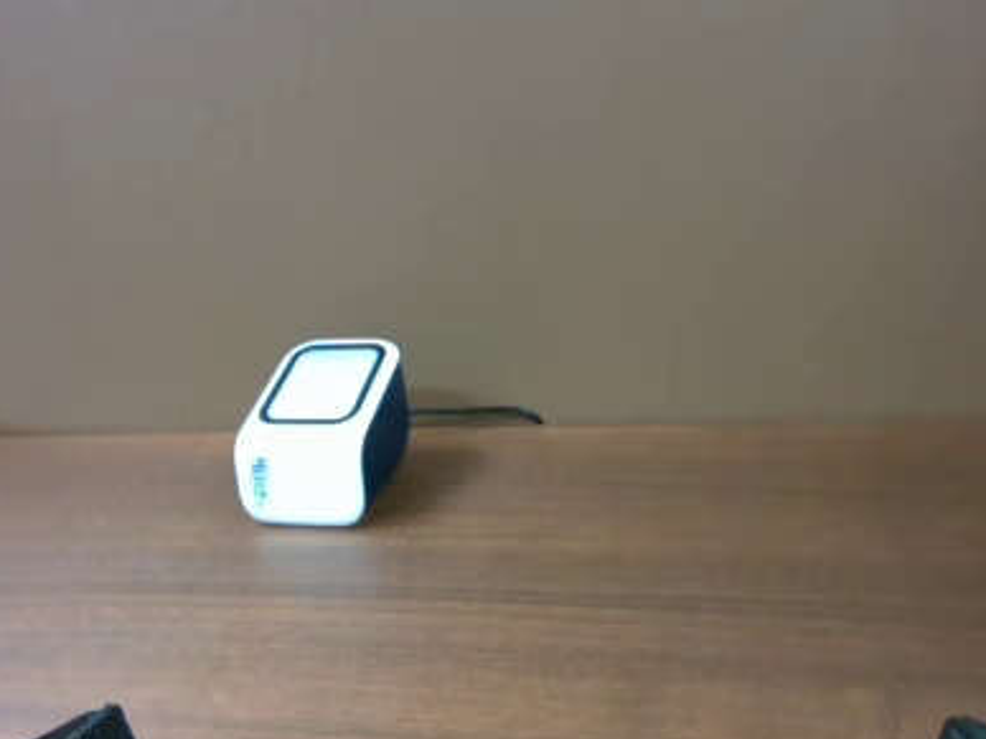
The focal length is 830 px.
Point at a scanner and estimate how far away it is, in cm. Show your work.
Location: (318, 432)
Endpoints: (240, 432), (407, 432)
Apparent span = 407 - 240 = 167 px
Physical span ~ 11.0 cm
Depth = focal length * physical span / apparent span = 830 * 11.0 / 167 = 54.7 cm
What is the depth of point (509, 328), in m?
0.62
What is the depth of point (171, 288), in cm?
64.7
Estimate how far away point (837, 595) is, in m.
0.41
